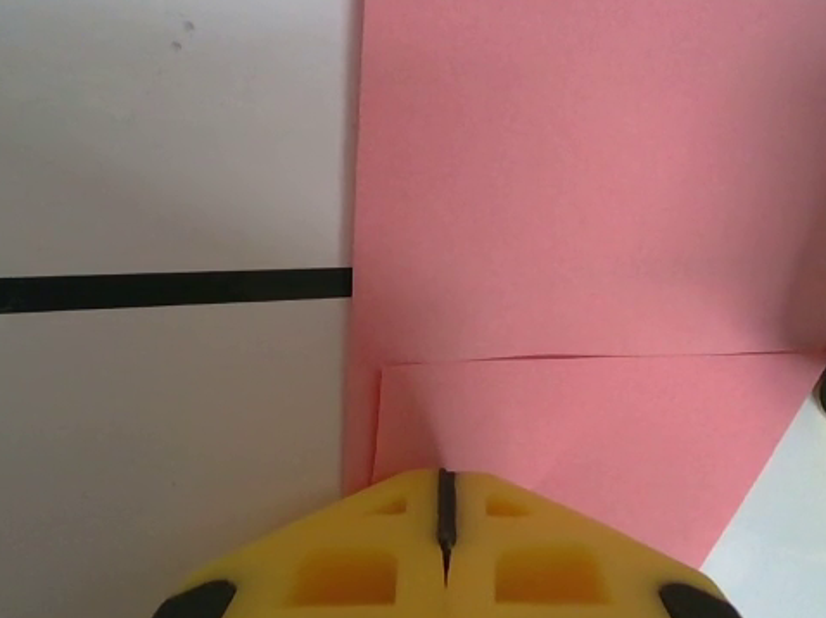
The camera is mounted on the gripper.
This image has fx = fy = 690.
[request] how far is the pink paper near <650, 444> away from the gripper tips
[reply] 0.038 metres
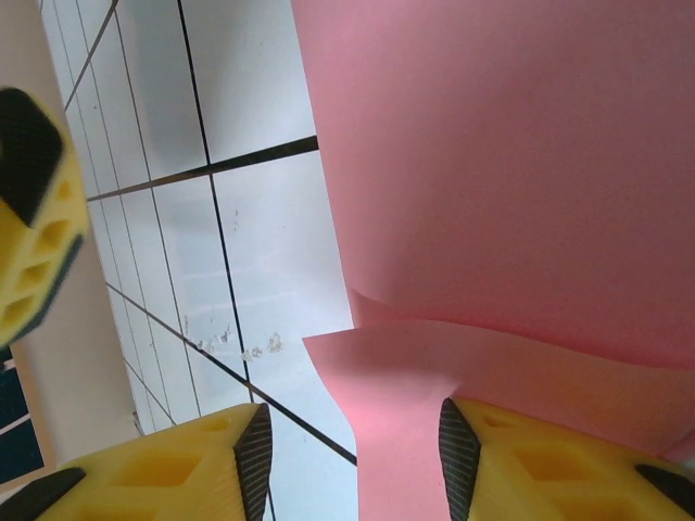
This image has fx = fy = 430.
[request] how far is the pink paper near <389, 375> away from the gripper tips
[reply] 0.019 metres
